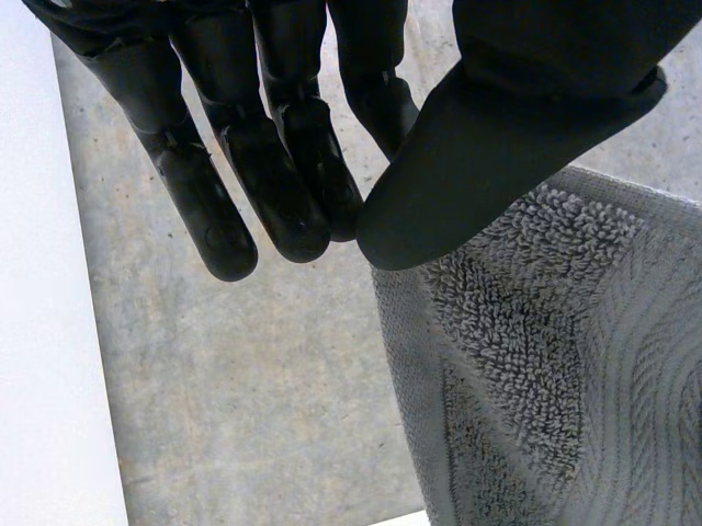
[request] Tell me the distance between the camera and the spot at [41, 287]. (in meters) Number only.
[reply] 0.510
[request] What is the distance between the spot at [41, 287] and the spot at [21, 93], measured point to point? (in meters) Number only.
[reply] 0.268
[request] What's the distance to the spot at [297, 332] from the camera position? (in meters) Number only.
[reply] 0.631
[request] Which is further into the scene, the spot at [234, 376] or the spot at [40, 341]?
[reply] spot at [234, 376]
